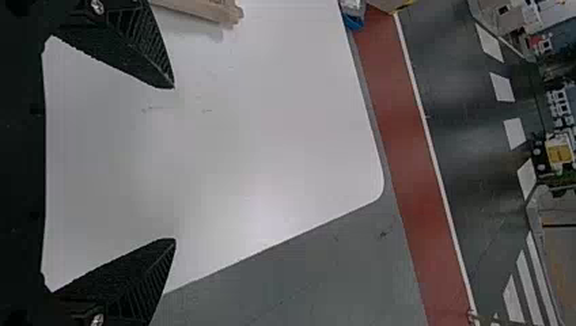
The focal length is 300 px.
- Which of the spot at (239, 151) and the spot at (413, 266) is the camera farther from? Tell me briefly.
- Looks like the spot at (413, 266).
- Out of the spot at (455, 313) and the spot at (336, 45), which one is the farther away? Tell me briefly.
- My answer is the spot at (455, 313).
- Need depth of the spot at (462, 211) from the camera. I need it in centimeters. Tell me briefly.
- 298 centimeters or so.
- How much distance separates the camera from the spot at (250, 287) in centimeters? Tell me briefly.
- 120 centimeters or so.
- Does the spot at (355, 151) fall at a range of less than 100 centimeters from the camera?
- Yes.
- how far between the spot at (250, 287) and the spot at (413, 266)
I need it in centimeters. Tell me briefly.
- approx 140 centimeters
